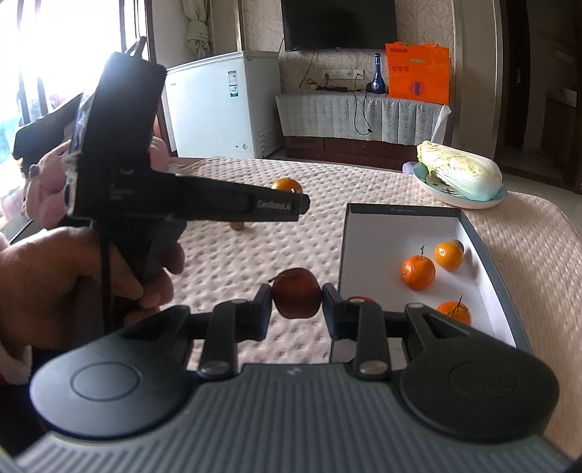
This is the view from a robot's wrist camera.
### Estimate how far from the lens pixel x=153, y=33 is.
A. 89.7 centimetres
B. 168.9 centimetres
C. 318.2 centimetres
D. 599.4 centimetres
B. 168.9 centimetres

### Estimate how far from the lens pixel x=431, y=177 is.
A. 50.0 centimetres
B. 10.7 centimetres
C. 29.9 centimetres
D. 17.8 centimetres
A. 50.0 centimetres

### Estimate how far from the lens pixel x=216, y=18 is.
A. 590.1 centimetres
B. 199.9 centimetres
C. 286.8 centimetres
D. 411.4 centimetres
B. 199.9 centimetres

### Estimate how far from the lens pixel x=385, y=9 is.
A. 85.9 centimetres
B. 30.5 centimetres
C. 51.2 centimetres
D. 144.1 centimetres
D. 144.1 centimetres

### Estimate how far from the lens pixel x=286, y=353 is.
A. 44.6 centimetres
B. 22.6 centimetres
B. 22.6 centimetres

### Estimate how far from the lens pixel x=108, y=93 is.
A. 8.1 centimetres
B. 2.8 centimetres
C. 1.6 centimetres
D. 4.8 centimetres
A. 8.1 centimetres

